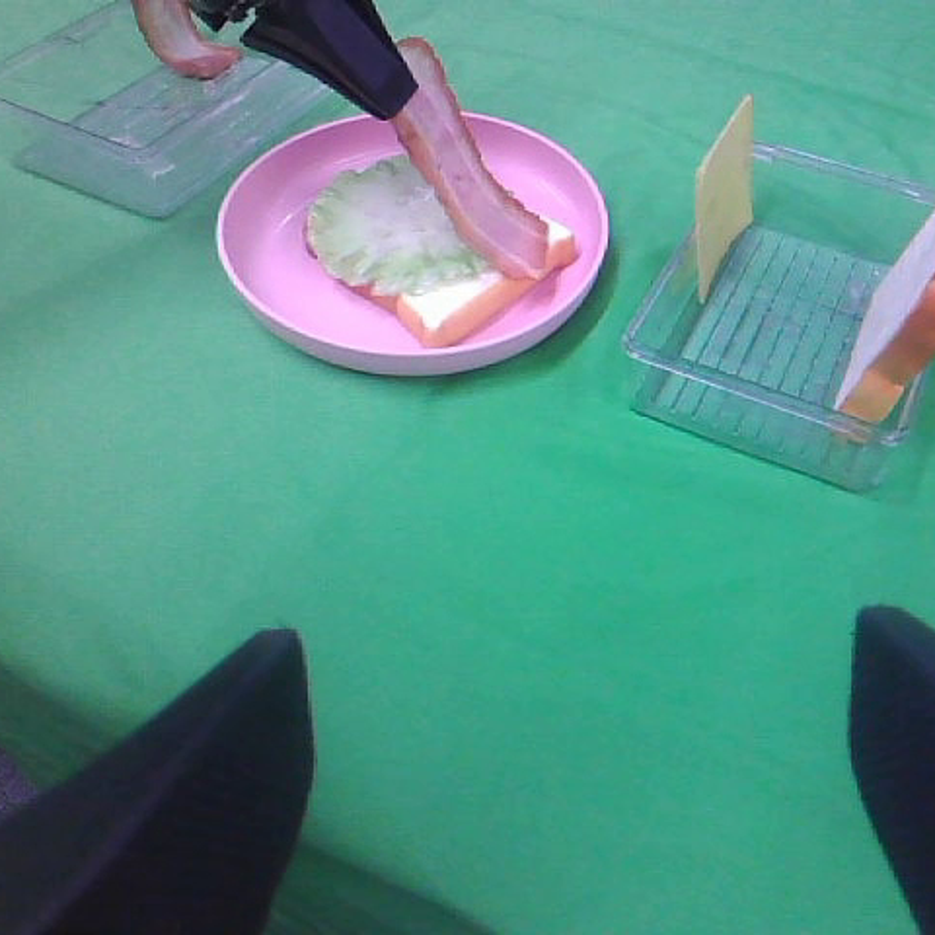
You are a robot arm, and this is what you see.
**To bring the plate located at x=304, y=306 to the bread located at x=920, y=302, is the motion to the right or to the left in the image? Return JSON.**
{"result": "right"}

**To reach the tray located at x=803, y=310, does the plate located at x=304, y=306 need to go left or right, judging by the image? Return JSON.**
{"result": "right"}

